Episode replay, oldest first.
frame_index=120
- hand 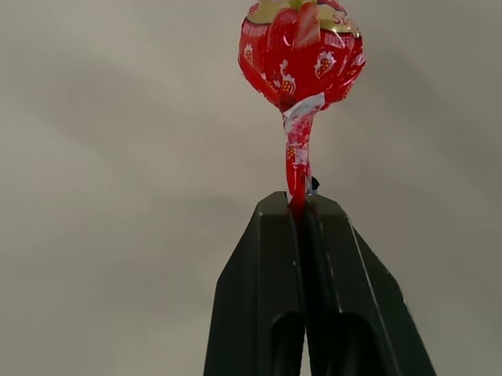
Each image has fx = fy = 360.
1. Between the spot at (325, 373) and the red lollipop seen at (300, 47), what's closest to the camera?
The spot at (325, 373), I think.
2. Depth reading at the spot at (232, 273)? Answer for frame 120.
It's 6.7 cm away.
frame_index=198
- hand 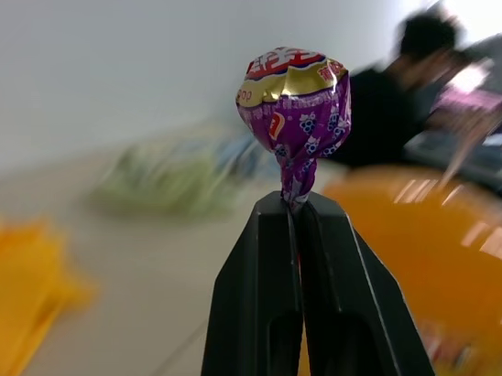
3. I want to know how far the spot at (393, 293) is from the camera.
It's about 6.3 cm away.
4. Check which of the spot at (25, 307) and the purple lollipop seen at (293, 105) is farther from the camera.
The spot at (25, 307) is further away.
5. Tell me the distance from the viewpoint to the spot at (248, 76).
9.1 cm from the camera.
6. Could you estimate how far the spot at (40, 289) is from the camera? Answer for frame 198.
Its depth is about 28.8 cm.
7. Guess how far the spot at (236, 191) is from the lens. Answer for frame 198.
Depth: 50.1 cm.
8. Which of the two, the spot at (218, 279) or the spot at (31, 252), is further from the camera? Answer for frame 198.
The spot at (31, 252).
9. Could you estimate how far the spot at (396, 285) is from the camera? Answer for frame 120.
About 6.3 cm.
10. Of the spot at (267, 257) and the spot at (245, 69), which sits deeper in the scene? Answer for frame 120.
The farther one is the spot at (245, 69).
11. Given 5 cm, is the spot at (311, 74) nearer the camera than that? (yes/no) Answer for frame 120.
No
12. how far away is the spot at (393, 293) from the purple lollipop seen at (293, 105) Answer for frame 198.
Roughly 4.4 cm in a straight line.
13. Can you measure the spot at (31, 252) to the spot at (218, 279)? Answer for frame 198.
~30.5 cm
